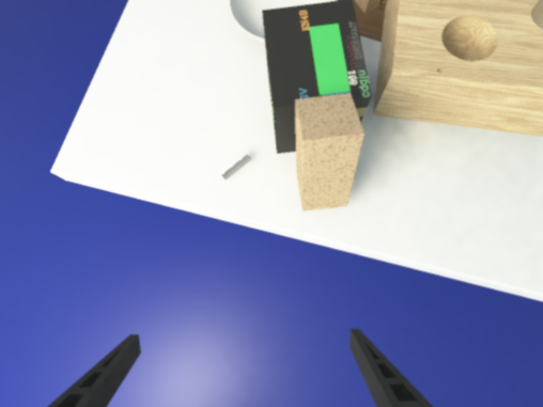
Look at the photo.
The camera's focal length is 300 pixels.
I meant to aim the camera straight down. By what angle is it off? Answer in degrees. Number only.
18
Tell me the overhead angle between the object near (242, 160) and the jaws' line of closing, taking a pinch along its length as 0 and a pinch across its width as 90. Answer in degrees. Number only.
40
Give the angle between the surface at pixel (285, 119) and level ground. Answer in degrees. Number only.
90
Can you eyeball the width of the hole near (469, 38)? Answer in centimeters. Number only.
5.0
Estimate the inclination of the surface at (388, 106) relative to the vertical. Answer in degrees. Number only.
0
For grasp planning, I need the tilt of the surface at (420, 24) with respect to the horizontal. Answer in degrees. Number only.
0
